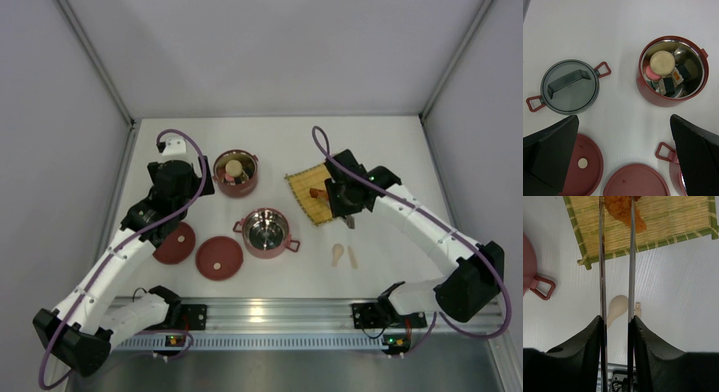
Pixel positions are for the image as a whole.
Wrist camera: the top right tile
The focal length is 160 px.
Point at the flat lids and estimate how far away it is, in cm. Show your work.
Pixel: (636, 181)
Edges: (609, 179), (664, 179)
Size in pixels = 664 - 609 = 55 px
Actual size: about 12.0 cm
Depth = focal length * actual size / size in pixels = 160 * 12.0 / 55 = 34.9 cm
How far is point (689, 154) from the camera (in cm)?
10.6
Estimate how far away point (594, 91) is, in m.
0.392
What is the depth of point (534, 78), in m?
0.412
